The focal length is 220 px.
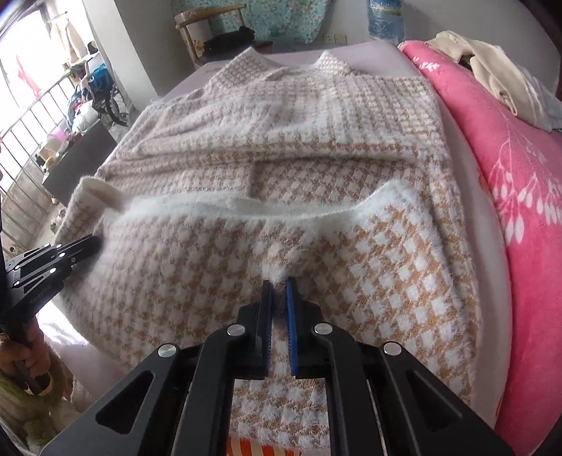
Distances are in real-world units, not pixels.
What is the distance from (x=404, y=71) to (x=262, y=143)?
0.330 meters

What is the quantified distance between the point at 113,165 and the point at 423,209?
1.183ft

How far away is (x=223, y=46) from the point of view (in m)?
0.903

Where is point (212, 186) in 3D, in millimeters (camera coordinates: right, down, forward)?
(-59, -36, 187)

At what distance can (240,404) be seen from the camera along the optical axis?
0.312 ft

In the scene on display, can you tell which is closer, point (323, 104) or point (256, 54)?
point (323, 104)

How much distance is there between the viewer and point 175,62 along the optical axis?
1.211 metres

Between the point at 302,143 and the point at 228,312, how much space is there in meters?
0.134

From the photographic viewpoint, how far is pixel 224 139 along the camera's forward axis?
184 mm

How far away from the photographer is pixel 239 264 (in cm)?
13.1

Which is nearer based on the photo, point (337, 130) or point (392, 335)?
point (392, 335)

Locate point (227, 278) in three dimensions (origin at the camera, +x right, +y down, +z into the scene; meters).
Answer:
(-0.032, 0.030, 0.129)

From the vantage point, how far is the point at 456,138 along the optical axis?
17.6cm

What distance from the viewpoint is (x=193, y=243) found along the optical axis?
0.131 meters

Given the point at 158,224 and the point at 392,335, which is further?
the point at 158,224

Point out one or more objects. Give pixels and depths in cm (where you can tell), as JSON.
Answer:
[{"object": "pink floral blanket", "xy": [516, 195]}, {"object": "white fleecy hem", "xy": [243, 206], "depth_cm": 14.7}]

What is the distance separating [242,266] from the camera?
0.429ft

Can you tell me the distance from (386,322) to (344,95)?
231 mm
